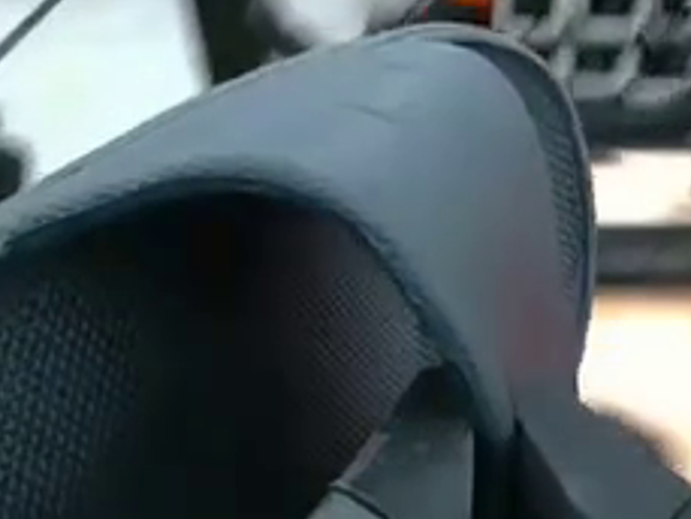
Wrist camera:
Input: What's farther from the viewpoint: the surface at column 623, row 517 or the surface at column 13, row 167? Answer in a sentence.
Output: The surface at column 13, row 167 is deeper.
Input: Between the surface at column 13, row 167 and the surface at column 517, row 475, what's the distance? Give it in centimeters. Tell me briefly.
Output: About 68.2 cm.
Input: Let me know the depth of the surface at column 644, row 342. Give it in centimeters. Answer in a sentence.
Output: The camera is 67.9 cm from the surface at column 644, row 342.
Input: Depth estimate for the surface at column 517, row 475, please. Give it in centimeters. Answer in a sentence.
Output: That's 8.8 cm.
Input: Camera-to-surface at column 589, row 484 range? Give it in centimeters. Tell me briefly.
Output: Approximately 7.5 cm.
